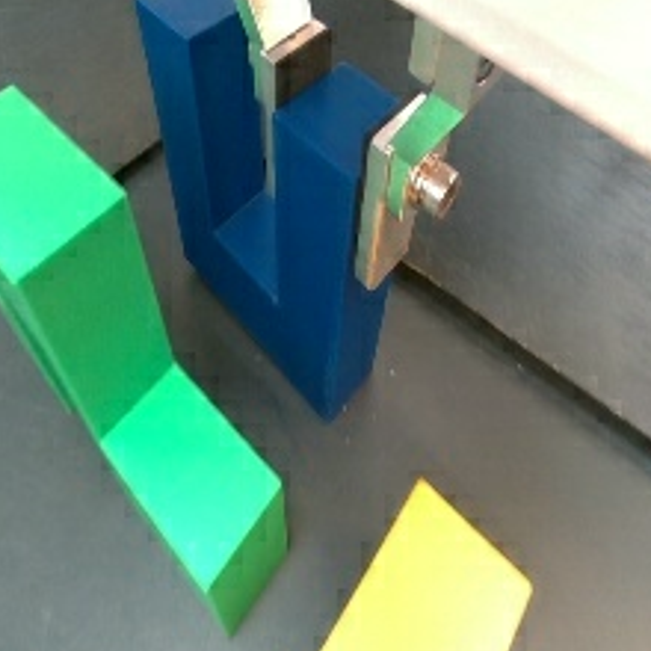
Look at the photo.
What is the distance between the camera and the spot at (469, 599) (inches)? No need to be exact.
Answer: 5
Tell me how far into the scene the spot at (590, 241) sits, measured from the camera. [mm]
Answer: 196
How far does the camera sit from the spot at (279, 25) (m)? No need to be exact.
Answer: 0.13
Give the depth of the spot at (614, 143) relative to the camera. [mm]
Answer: 193
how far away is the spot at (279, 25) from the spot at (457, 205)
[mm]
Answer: 117
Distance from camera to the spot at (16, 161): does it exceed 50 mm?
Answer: yes
